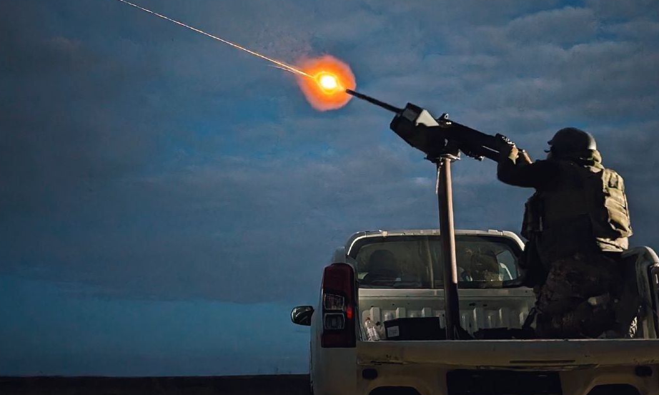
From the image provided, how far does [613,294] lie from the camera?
4.99 m

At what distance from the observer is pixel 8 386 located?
58.9 feet

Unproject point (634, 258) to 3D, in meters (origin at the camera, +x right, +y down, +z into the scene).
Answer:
(2.01, 0.40, 4.92)

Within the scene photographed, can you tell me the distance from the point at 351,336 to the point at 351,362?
0.14 metres

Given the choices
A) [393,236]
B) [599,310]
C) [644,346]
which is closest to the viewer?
[644,346]

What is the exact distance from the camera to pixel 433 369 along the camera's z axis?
4.32 meters

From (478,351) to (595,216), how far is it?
1.63 m

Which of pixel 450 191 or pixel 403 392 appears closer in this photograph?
pixel 403 392

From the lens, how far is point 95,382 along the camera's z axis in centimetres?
2116

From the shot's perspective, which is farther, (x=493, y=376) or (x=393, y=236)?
(x=393, y=236)

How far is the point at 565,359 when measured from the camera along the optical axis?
4.01 metres

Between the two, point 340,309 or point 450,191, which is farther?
point 450,191

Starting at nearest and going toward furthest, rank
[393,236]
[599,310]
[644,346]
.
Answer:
[644,346] < [599,310] < [393,236]

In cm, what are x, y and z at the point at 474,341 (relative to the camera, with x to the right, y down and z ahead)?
(76, 76, 397)

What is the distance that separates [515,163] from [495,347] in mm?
1648

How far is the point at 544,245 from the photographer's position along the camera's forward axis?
5.33m

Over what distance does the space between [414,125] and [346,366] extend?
1949 millimetres

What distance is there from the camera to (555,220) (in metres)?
5.23

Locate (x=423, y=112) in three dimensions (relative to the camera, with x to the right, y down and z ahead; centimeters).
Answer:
(69, -62, 549)

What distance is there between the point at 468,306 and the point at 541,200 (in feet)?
3.21

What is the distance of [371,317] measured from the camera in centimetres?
551

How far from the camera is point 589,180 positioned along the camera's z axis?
5110 mm

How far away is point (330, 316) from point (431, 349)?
2.17 feet
